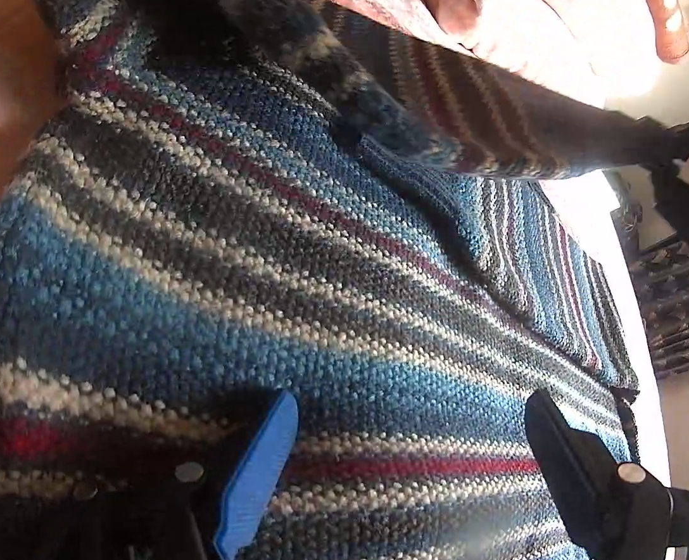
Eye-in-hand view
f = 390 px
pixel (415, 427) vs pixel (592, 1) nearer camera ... pixel (415, 427)
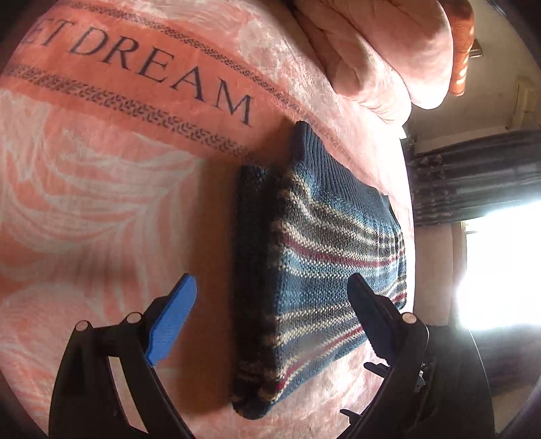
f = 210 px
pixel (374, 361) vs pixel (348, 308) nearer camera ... pixel (348, 308)
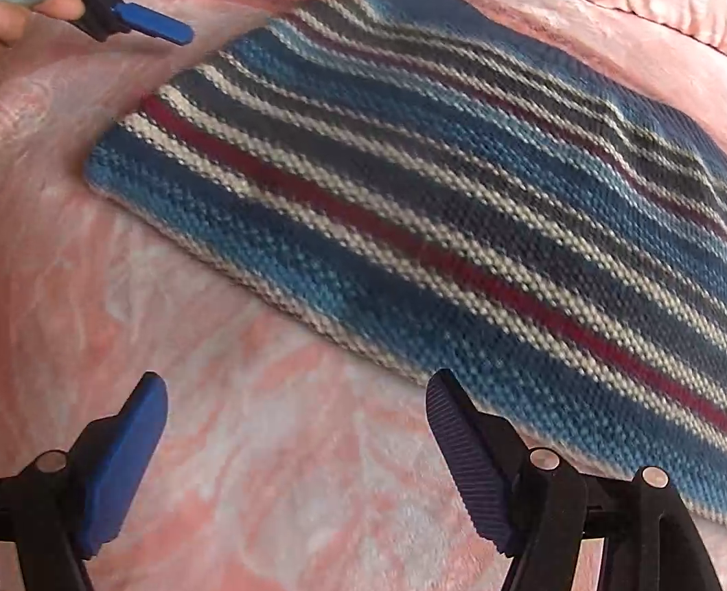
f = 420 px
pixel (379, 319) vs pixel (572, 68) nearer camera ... pixel (379, 319)
